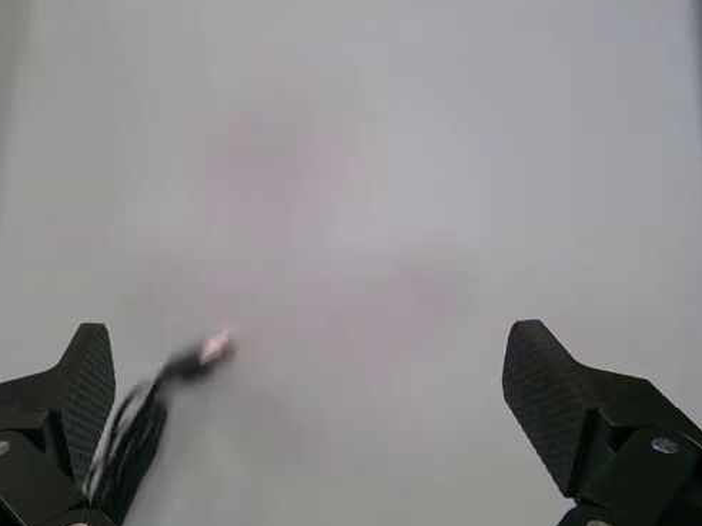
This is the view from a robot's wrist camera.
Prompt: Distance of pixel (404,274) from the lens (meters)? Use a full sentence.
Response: Pixel (404,274) appears at a camera distance of 0.295 meters.

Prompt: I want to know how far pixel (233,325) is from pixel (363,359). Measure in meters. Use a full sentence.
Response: Going straight from pixel (233,325) to pixel (363,359) covers 0.062 meters.

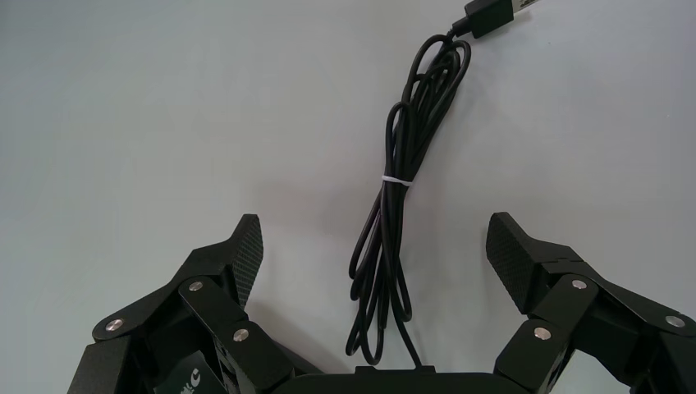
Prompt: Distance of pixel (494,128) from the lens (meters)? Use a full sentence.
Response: Pixel (494,128) appears at a camera distance of 0.158 meters.

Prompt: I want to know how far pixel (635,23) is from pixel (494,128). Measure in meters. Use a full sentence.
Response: Going straight from pixel (635,23) to pixel (494,128) covers 0.069 meters.

